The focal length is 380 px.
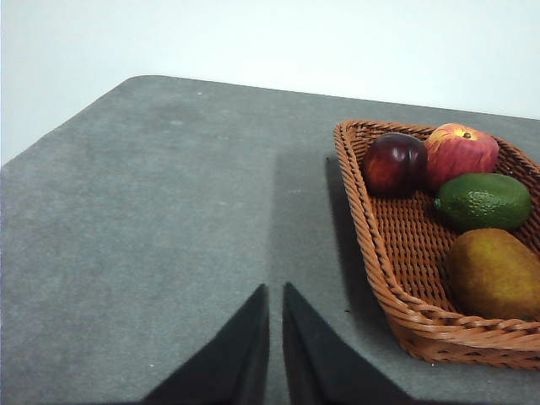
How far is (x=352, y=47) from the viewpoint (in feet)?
2.210

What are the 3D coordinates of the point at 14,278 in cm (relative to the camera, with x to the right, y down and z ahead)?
(-18.3, 5.3, 26.9)

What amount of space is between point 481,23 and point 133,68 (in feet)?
1.992

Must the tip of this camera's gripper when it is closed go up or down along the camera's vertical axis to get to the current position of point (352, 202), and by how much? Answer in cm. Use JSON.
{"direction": "up", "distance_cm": 3.0}

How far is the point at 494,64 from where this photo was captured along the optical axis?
0.686m

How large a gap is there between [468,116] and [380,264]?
592 mm

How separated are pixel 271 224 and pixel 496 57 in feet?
1.902

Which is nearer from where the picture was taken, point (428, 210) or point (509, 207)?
point (509, 207)

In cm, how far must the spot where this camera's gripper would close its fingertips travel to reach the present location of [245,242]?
20.8

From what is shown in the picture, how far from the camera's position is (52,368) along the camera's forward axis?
21.7cm

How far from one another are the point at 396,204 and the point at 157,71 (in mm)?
517

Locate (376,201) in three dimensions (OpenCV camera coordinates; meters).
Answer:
(0.102, -0.002, 0.392)

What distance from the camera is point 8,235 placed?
0.305 meters

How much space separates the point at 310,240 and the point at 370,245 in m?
0.104

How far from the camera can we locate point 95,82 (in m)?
0.708

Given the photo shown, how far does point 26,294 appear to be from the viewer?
258mm

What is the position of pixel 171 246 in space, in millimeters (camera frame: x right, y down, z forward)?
(-86, 36, 315)

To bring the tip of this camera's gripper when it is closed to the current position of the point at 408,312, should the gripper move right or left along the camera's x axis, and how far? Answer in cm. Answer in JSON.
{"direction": "right", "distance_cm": 6.9}

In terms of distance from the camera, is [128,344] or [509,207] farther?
[509,207]

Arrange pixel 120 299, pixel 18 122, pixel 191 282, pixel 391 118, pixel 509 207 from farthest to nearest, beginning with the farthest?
pixel 18 122 → pixel 391 118 → pixel 509 207 → pixel 191 282 → pixel 120 299

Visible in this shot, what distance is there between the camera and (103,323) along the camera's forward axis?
245mm

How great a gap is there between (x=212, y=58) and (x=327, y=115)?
0.235 metres

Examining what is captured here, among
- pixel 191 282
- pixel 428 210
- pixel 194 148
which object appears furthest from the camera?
pixel 194 148

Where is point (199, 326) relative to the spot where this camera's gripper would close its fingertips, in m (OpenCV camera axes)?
(-0.051, 0.051, 0.128)

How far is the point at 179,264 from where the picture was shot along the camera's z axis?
0.978 feet

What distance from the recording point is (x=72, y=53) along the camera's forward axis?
2.229ft

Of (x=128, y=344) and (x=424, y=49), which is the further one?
(x=424, y=49)
